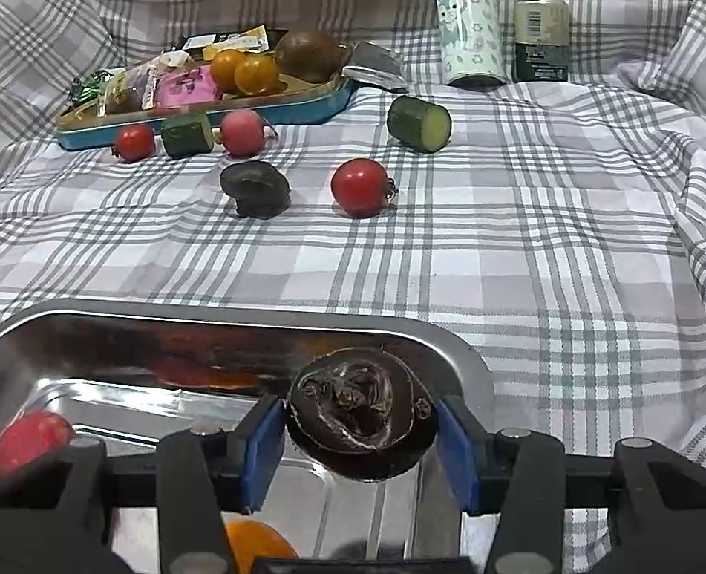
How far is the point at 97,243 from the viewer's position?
0.342 meters

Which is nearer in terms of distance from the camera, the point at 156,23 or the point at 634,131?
the point at 634,131

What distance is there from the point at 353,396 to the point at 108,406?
0.169 metres

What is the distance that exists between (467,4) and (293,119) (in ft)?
0.728

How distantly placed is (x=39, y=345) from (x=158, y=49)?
20.08 inches

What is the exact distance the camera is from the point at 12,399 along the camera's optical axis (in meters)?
0.249

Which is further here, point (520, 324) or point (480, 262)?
point (480, 262)

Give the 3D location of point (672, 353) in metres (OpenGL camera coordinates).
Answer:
(0.146, -0.032, -0.224)

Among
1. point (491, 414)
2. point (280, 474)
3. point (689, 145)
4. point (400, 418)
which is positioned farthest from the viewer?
point (689, 145)

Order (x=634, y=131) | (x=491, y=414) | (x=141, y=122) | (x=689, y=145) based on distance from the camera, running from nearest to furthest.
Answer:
(x=491, y=414) → (x=689, y=145) → (x=634, y=131) → (x=141, y=122)

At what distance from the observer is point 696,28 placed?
0.420 meters

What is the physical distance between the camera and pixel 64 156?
1.615 feet

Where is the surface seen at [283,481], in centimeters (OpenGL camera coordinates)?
(-2.9, -7.9, -21.6)

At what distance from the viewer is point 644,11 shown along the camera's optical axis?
46.3 cm

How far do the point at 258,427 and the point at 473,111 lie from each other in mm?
406

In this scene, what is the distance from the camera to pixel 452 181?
1.186 ft

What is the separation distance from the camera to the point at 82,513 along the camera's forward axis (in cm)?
6.6

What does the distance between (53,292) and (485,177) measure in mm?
287

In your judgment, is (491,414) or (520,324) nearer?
(491,414)

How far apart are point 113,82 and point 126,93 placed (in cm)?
3.0

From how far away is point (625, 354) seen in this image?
0.755 ft

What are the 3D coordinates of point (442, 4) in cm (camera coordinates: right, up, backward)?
(9.2, 29.3, -52.0)

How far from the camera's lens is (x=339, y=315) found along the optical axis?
0.811 ft
